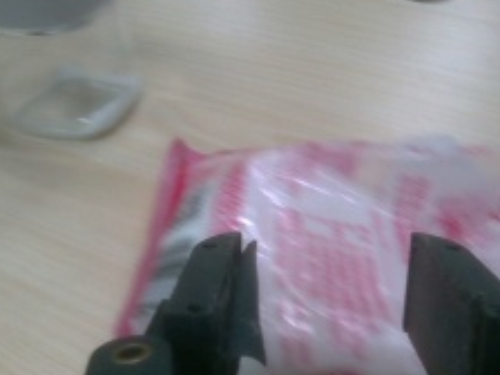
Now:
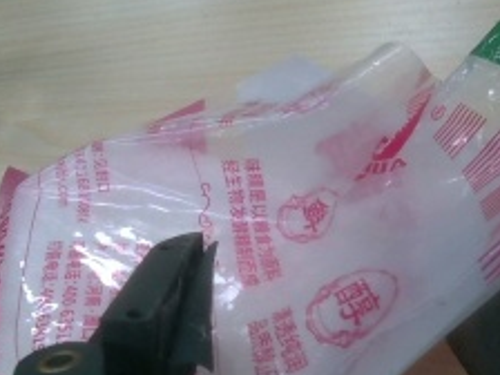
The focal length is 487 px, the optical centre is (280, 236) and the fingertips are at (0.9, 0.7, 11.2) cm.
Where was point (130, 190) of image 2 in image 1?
[329, 181]
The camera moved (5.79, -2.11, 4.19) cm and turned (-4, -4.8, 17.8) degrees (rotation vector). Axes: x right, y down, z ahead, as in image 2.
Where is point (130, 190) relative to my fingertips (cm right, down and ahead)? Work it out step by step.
In image 1: (329, 181)
Lens distortion: small
With the camera's turn undone = (329, 181) rotated by (4, 4.8, -17.8) degrees = (346, 127)
Disparity in x = 346 - 130 = 216 px
Pixels from centre = 346 - 280 = 66 px
Depth = (focal length * move right - pixels from centre * move ahead) / disparity = (487 * 5.79 - 66 * 4.19) / 216 = (2819.73 - 276.54) / 216 = 2543.19 / 216 = 11.8 cm
Right of the camera = (x - centre x) * depth / focal length = (130 - 280) * 11.8 / 487 = -3.6 cm
Down from the camera = (y - centre y) * depth / focal length = (190 - 236) * 11.8 / 487 = -1.1 cm
Offset = (right, down, depth) - fingertips = (-3.6, -1.1, 11.8) - (0.9, 0.7, 11.2) = (-4.5, -1.8, 0.6) cm
Between the fingers? maybe
